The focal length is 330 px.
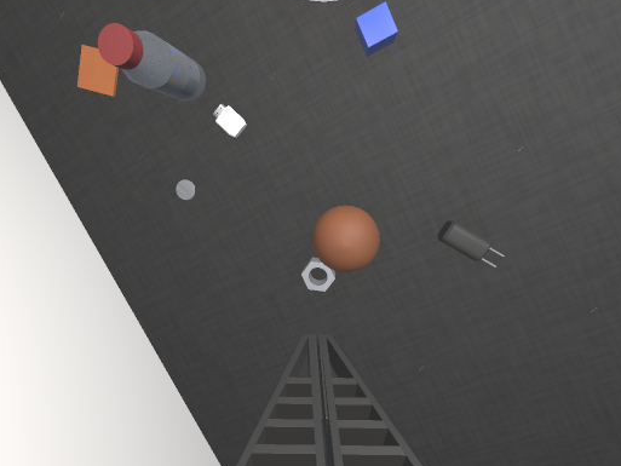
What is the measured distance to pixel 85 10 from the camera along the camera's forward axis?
0.35 meters

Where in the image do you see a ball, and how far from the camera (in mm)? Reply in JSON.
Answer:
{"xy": [345, 239], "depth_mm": 306}

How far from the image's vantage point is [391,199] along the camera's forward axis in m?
0.36

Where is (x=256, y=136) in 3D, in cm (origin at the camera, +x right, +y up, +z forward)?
(-6.1, 10.7, 35.9)

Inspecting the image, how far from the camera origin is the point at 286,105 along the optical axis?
1.144 ft

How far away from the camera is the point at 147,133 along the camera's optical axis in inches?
14.55

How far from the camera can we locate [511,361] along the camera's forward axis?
1.259 feet

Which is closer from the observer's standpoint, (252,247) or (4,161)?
(252,247)

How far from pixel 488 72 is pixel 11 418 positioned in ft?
1.97

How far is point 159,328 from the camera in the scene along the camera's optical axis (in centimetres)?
42.2

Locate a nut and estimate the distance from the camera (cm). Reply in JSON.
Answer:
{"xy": [317, 282], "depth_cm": 37.9}

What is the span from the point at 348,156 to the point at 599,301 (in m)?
0.29

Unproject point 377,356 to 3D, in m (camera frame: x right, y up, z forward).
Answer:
(0.074, -0.141, 0.399)

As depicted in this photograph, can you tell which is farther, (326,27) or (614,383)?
(614,383)

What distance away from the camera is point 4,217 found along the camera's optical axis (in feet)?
1.37

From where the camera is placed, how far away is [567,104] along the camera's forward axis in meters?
0.33

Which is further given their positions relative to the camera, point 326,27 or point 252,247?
point 252,247

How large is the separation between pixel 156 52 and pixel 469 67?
0.28 metres

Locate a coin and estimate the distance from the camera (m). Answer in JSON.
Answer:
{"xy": [185, 189], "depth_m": 0.377}

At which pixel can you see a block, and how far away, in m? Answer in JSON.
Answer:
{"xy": [375, 29], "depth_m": 0.300}

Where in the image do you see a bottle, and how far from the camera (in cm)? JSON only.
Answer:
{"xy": [151, 62], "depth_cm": 26.1}

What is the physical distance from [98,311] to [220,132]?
35.0cm

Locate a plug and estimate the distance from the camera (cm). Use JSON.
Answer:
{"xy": [465, 241], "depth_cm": 34.0}
